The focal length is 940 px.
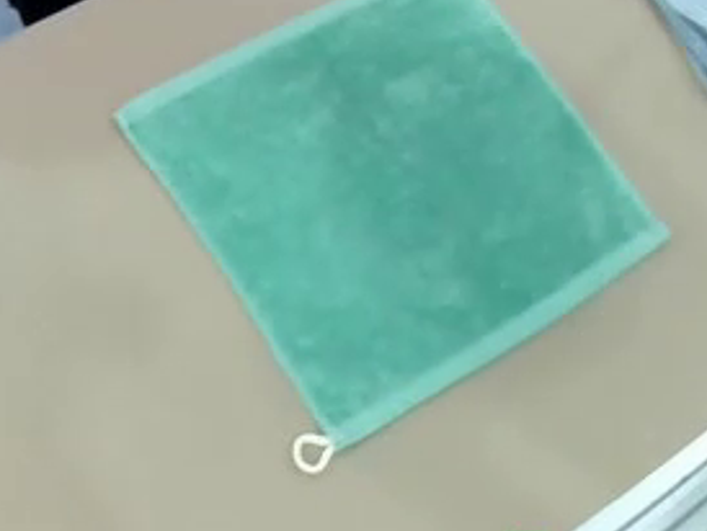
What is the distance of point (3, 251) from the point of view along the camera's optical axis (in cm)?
70.4

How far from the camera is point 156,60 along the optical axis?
0.780 meters

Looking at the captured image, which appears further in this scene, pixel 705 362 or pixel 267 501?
pixel 705 362

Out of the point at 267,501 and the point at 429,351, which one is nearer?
the point at 267,501

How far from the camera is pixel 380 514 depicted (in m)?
0.680

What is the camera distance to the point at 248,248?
0.734 m

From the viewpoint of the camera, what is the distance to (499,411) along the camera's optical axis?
72.1 cm

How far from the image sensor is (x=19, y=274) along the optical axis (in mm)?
700

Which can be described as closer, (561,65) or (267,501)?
(267,501)

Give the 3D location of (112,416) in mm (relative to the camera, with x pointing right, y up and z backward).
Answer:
(-179, -112, -675)

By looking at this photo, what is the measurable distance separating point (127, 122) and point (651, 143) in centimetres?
46.4

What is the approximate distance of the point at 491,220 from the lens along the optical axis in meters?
0.773

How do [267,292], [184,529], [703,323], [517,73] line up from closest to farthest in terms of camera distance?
[184,529] → [267,292] → [703,323] → [517,73]

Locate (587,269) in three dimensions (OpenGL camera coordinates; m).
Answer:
(0.197, -0.002, -0.772)

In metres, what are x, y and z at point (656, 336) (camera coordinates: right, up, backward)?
(0.257, -0.057, -0.762)

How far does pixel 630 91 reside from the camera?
84.1 cm

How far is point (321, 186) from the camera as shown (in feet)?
2.495

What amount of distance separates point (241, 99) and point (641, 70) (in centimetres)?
37.8

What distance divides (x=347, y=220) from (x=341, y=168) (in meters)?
0.046

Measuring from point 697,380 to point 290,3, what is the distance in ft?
1.581

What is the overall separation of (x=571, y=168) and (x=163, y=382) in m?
0.391

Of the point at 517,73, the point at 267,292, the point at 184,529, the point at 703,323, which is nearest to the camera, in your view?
the point at 184,529

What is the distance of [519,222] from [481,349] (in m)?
0.116
